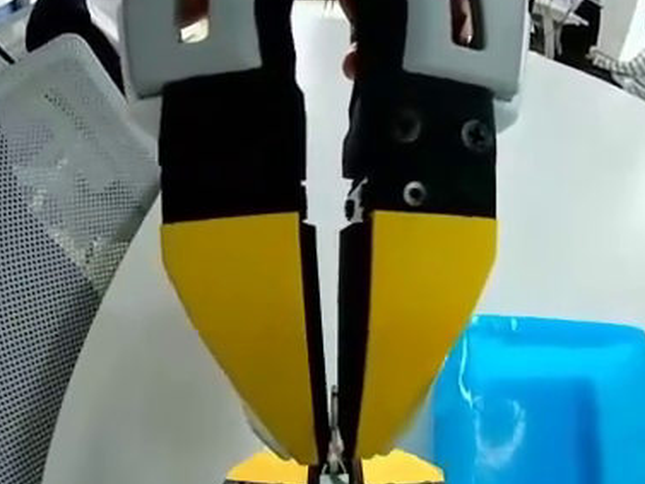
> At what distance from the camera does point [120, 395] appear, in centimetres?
16.6 centimetres
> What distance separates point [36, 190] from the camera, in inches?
7.7 inches
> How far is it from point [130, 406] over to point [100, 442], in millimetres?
29 millimetres
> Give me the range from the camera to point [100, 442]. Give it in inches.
5.8 inches
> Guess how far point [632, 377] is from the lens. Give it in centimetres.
12.9 centimetres
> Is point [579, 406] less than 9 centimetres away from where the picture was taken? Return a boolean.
false
